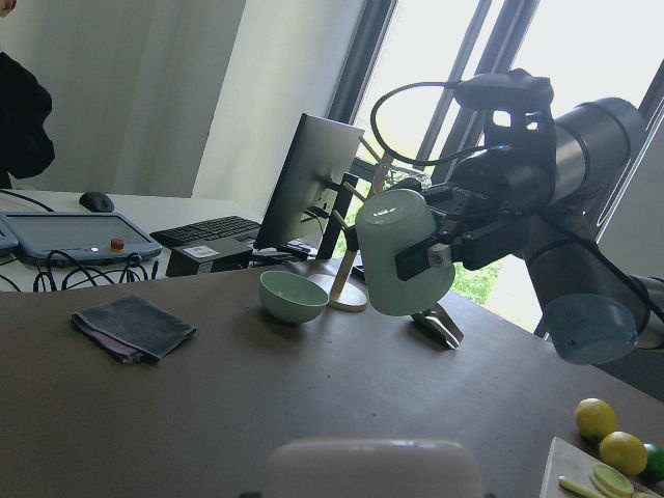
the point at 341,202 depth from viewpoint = 1294 millimeters
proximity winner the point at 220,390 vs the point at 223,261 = the point at 220,390
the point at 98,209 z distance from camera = 1300 millimeters
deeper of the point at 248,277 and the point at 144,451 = the point at 248,277
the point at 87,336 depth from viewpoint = 630 millimeters
